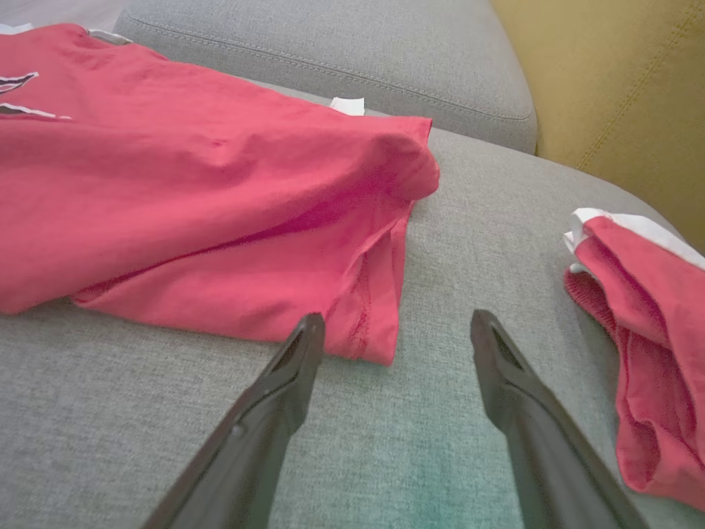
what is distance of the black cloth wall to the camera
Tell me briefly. I can't find the black cloth wall in this picture.
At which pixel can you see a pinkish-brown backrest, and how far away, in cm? This image doesn't seem to have a pinkish-brown backrest in it.
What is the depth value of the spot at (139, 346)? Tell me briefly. I'd estimate 13.5 centimetres.
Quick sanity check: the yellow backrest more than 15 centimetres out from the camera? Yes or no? yes
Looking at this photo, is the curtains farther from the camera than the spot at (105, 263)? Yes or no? No curtains in view, so I can't say.
